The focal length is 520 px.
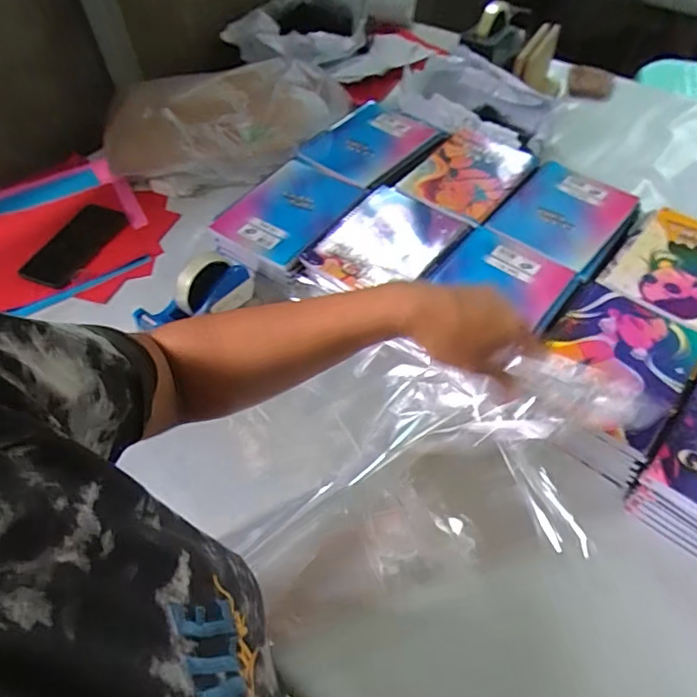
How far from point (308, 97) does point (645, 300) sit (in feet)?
1.934

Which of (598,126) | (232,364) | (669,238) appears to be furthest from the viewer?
(598,126)

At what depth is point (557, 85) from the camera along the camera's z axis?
1138 mm

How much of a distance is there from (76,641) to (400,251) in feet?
2.030

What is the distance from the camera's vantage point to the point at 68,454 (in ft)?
0.787

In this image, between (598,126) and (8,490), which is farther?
(598,126)

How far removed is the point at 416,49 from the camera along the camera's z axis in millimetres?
1133

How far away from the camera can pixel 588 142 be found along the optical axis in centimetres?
98.8

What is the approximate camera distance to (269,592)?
530 mm

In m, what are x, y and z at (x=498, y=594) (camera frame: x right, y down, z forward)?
(0.151, 0.247, 0.522)

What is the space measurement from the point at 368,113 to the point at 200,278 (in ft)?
1.546

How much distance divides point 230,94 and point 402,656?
0.871 meters

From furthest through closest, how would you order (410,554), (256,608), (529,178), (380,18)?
1. (380,18)
2. (529,178)
3. (410,554)
4. (256,608)

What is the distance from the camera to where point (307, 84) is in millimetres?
865

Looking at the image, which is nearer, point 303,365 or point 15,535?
point 15,535

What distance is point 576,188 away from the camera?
30.93 inches

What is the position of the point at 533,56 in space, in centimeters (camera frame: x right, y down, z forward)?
(34.2, -53.8, 95.7)

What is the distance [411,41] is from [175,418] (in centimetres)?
106.3

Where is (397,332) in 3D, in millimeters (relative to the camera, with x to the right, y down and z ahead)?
(35, -11, 367)

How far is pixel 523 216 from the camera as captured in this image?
75.9 cm

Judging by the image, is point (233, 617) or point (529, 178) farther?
point (529, 178)

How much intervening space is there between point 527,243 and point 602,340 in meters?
0.188

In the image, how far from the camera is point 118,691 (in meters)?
0.193
